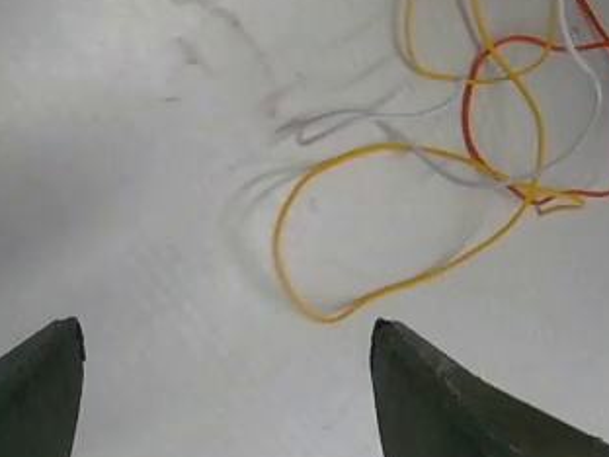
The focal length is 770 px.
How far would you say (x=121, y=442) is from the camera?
22.7 centimetres

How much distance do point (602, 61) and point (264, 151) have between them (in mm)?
135

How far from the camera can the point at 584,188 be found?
292 millimetres

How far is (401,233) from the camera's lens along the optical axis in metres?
0.26

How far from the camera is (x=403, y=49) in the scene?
247mm

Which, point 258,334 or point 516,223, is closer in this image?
point 258,334

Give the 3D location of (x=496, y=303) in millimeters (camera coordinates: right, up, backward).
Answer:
(69, -27, -284)

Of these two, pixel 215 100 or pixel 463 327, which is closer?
pixel 215 100

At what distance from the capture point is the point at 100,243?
8.38 inches

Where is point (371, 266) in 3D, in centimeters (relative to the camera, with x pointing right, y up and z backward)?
(2.2, -1.3, -25.6)

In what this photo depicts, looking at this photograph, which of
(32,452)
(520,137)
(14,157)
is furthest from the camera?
(520,137)

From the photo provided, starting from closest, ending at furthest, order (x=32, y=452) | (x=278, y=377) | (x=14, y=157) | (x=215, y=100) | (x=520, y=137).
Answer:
(x=32, y=452) → (x=14, y=157) → (x=215, y=100) → (x=278, y=377) → (x=520, y=137)

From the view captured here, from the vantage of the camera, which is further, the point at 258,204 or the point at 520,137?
the point at 520,137

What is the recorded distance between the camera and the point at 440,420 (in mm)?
100

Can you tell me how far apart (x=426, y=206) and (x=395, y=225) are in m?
0.01

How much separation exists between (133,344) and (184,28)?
0.09 m

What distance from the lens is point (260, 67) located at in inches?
8.90

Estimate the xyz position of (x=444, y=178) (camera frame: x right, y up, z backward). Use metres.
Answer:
(0.046, 0.017, -0.263)

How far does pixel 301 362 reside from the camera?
0.822 ft

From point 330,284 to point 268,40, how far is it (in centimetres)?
7.9

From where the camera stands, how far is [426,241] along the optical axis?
0.26 meters

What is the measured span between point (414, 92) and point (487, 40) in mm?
32

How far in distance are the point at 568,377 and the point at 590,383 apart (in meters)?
0.01
